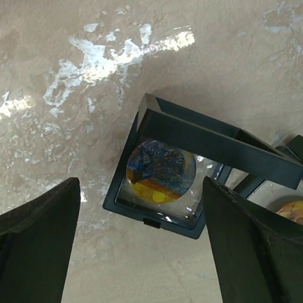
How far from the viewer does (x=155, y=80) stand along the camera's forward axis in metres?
0.171

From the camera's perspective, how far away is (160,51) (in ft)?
0.546

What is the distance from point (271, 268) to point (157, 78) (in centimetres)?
12.8

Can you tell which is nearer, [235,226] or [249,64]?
[235,226]

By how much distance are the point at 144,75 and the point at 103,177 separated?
72 mm

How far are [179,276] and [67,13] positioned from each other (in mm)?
195

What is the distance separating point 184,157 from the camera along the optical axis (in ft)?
0.559

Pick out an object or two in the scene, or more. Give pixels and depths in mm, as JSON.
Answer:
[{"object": "open black case", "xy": [222, 142], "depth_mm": 106}]

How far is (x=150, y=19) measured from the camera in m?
0.162

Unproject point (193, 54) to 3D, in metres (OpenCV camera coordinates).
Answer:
(0.025, -0.059, 0.168)

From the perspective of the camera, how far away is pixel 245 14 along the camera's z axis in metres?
0.163

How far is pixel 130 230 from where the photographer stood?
0.197 metres

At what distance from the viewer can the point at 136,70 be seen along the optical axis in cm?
16.9

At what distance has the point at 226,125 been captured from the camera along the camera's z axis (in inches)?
6.72

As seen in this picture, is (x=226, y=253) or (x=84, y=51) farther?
(x=84, y=51)

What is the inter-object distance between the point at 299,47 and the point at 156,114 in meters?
0.122

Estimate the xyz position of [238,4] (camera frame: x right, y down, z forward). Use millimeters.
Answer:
(51, -86, 161)

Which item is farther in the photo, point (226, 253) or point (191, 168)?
point (191, 168)
